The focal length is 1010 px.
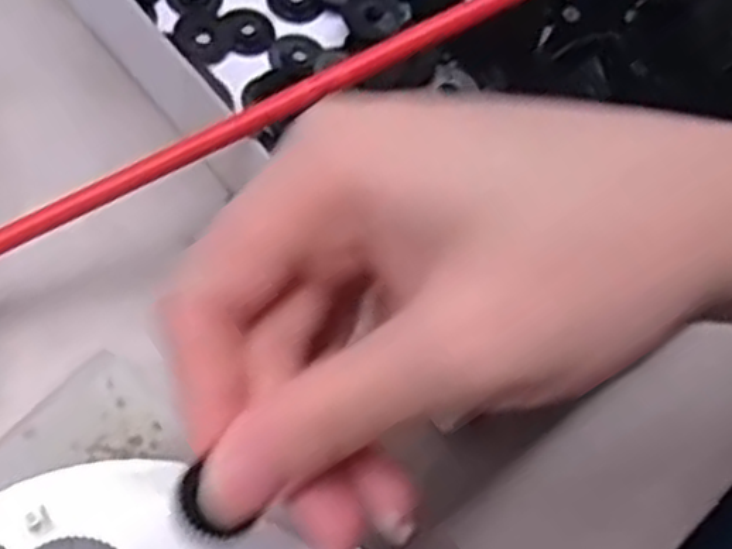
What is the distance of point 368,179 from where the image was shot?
166mm

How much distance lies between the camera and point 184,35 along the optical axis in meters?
0.302

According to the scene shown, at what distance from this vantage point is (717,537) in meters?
0.524

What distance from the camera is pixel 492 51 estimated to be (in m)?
0.317

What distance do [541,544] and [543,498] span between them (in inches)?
0.52

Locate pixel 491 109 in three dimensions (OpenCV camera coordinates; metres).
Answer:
(0.020, -0.028, 0.180)

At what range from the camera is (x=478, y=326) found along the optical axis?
0.518ft

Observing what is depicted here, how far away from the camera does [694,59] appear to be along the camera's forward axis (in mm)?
314

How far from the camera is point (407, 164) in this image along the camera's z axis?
16.7cm

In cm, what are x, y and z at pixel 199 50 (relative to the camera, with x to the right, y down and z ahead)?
(-5.0, -6.6, 30.2)

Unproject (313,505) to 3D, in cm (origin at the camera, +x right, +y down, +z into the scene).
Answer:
(-0.9, 4.1, 17.7)

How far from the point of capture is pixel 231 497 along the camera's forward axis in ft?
0.547

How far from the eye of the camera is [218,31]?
30.5cm
